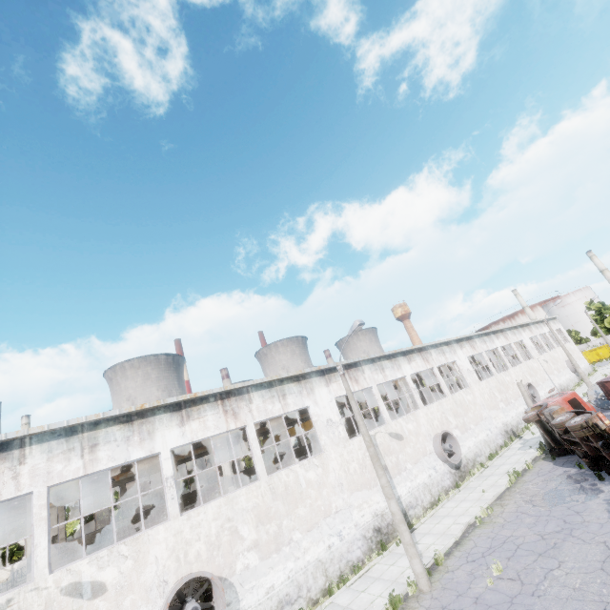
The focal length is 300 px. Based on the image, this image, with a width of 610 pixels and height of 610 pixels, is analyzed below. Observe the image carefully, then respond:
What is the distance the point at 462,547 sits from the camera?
13.4 meters

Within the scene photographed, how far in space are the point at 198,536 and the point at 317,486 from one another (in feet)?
20.1

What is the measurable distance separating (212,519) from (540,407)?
871 inches

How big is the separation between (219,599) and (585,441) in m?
19.0

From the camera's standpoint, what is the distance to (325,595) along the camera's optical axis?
13.7 m

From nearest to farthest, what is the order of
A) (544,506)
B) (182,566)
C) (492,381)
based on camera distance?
1. (182,566)
2. (544,506)
3. (492,381)

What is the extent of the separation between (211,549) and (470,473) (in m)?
18.5

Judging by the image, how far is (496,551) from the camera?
12281 mm

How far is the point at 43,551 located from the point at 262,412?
9263mm

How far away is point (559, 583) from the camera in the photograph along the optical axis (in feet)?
31.1

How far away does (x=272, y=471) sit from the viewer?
3055cm

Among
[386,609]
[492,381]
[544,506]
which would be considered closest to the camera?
[386,609]

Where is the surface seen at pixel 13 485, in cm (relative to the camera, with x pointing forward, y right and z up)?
(1041, -994, -617)

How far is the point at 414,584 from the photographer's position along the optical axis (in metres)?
11.8

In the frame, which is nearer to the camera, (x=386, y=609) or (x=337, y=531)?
(x=386, y=609)

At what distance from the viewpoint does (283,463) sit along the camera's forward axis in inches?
1340

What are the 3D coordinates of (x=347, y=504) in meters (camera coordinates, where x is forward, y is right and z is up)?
(16.30, 2.27, -10.67)

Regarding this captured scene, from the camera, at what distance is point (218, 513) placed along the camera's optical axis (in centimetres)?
1309

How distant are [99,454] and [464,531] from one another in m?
16.8

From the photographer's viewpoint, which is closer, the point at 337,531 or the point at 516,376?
the point at 337,531

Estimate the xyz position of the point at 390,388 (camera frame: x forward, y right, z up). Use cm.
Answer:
(4459, 1247, -1219)

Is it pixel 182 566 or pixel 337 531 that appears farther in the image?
pixel 337 531

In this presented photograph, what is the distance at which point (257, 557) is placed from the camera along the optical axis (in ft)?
42.8
